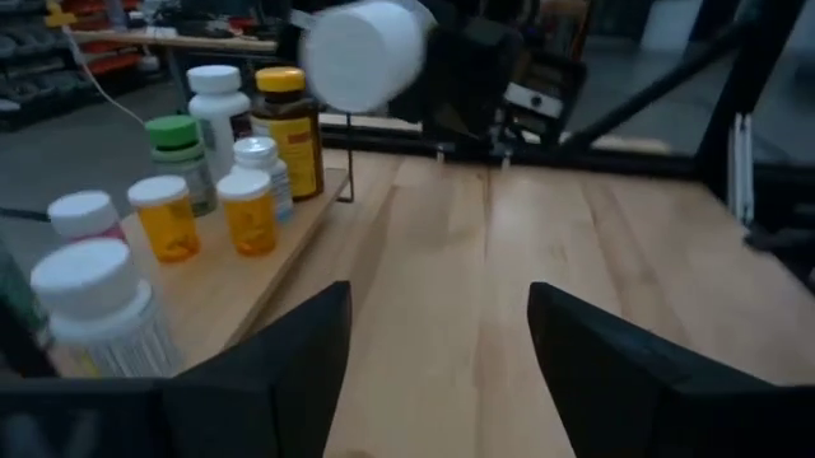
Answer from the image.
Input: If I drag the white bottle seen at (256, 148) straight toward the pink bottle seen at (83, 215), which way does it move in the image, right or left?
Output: left
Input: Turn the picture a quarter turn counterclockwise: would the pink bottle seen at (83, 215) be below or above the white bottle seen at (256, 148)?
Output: below
